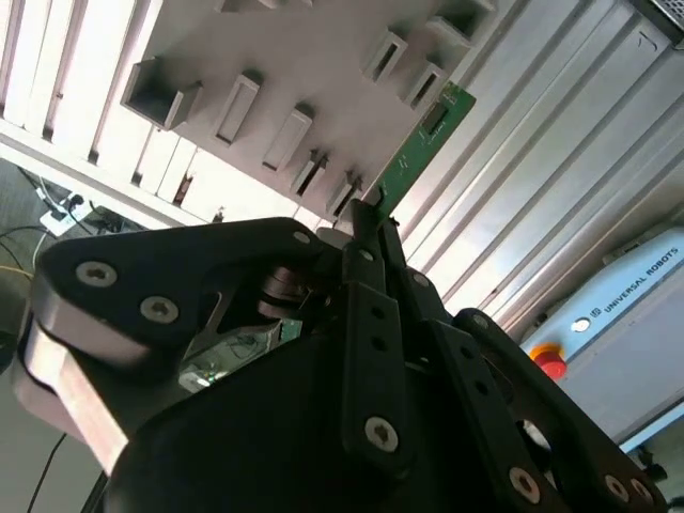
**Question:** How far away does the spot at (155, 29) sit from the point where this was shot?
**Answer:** Around 31.3 cm.

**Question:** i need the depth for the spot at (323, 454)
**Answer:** About 6.5 cm from the camera.

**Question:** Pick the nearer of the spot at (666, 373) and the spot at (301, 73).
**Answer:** The spot at (301, 73) is closer to the camera.

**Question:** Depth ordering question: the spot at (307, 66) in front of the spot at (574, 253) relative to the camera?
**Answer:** Yes

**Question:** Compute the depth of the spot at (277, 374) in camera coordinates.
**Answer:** It's 7.7 cm away.

